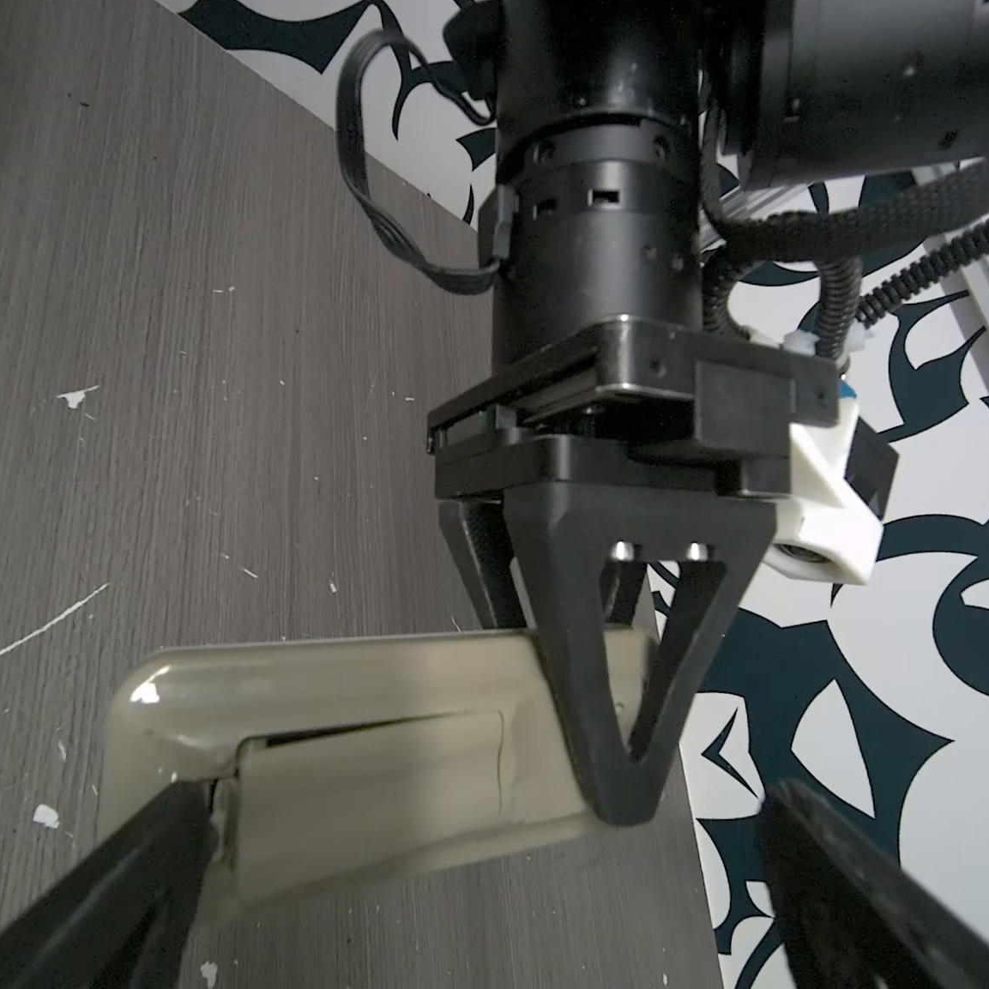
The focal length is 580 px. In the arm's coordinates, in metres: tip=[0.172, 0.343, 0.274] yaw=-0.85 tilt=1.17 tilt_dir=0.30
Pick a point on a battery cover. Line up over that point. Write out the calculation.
Battery cover: pixel (370, 762)
Going straight down, the gripper lands at: (379, 815)
Offset right in the image ≈ -0.004 m
Offset up in the image ≈ 0.009 m
Image right, in the arm's axes = (cos(yaw), sin(yaw)) = (cos(-0.85), sin(-0.85)) = (0.660, -0.751)
Image up, in the arm's axes = (-sin(yaw), cos(yaw)) = (0.751, 0.660)
Move = offset right * image right + offset up * image up = -0.004 * (0.660, -0.751) + 0.009 * (0.751, 0.660) = (0.004, 0.009) m
Goal = tip + move = (0.172, 0.343) + (0.004, 0.009) = (0.176, 0.352) m
Length of the move = sqrt(0.004^2 + 0.009^2) = 0.010 m
Lined up to begin with (within 0.02 m)? 0.010 < 0.02, so yes
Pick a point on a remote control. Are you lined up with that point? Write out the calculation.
Remote control: pixel (345, 698)
Going straight down, the gripper lands at: (379, 815)
Offset right in the image ≈ -0.011 m
Offset up in the image ≈ 0.019 m
Image right, in the arm's axes = (cos(yaw), sin(yaw)) = (cos(-0.85), sin(-0.85)) = (0.660, -0.751)
Image up, in the arm's axes = (-sin(yaw), cos(yaw)) = (0.751, 0.660)
Move = offset right * image right + offset up * image up = -0.011 * (0.660, -0.751) + 0.019 * (0.751, 0.660) = (0.007, 0.021) m
Goal = tip + move = (0.172, 0.343) + (0.007, 0.021) = (0.179, 0.364) m
Length of the move = sqrt(0.007^2 + 0.021^2) = 0.022 m
Lined up (within 0.02 m)? 0.022 >= 0.02, so no
